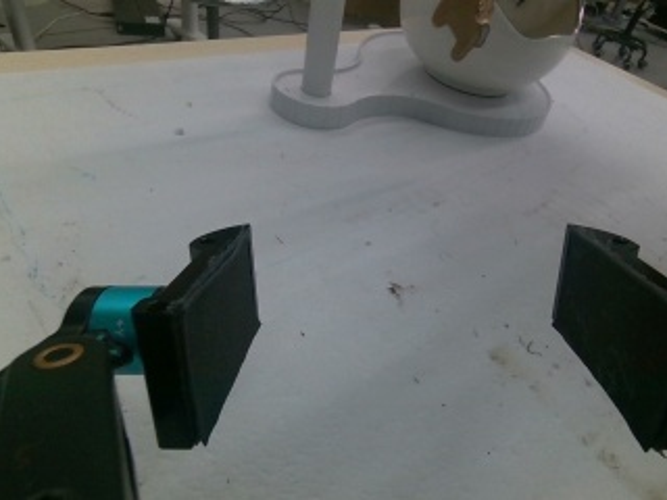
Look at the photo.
Question: How far does the spot at pixel <178, 126> lie from the point of view of this shot?
Answer: 27.1 centimeters

Question: Which of the two, the glossy white egg-shaped ornament at <488, 40> or the spot at pixel <347, 284>, is further from the camera?
Answer: the glossy white egg-shaped ornament at <488, 40>

Question: Could you estimate how far the spot at pixel <384, 171> is from the camera?
Answer: 27.3 centimeters

Question: The spot at pixel <386, 294> is how far from the camera?
Answer: 19.9 centimeters

Question: Estimate how far the glossy white egg-shaped ornament at <488, 40> lies from the spot at pixel <178, 126> in the physical scene.
Answer: 20.9 centimeters

Question: Which would the camera see as farther away: the spot at pixel <32, 226> or the spot at pixel <1, 313>?
Answer: the spot at pixel <32, 226>

Question: How far away does the spot at pixel <522, 178> sit from the point where this was shot?
Answer: 29.7 centimeters

